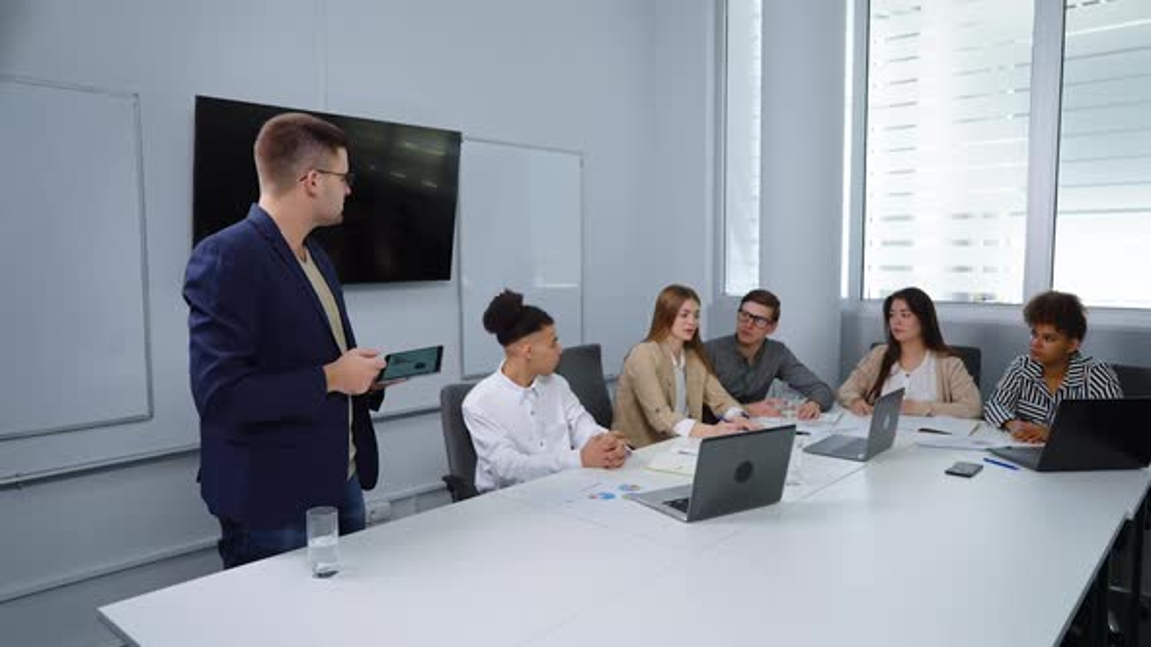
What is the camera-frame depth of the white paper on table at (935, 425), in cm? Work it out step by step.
Edge pixels: (899, 422), (977, 428)
Real span parallel to the image plane ≈ 31.7 cm
Span in the image = √((977 - 899)² + (428 - 422)²) = 78 px
Focal length ≈ 780 px
Distance = focal length · real span / span in the image = 780 · 31.7 / 78 = 317.0 cm
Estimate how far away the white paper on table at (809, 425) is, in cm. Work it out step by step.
Edge pixels: (754, 418), (843, 418)
Real span parallel to the image plane ≈ 36.4 cm
Span in the image = 843 - 754 = 89 px
Distance = focal length · real span / span in the image = 780 · 36.4 / 89 = 319.0 cm
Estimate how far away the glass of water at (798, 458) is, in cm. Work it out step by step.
Edge pixels: (801, 433), (794, 485)
Real span parallel to the image plane ≈ 15.4 cm
Span in the image = √((801 - 794)² + (485 - 433)²) = 52 px
Distance = focal length · real span / span in the image = 780 · 15.4 / 52 = 231.0 cm
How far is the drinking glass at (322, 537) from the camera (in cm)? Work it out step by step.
Edge pixels: (323, 506), (322, 577)
Real span parallel to the image plane ≈ 15.1 cm
Span in the image = √((323 - 322)² + (577 - 506)²) = 71 px
Distance = focal length · real span / span in the image = 780 · 15.1 / 71 = 165.9 cm
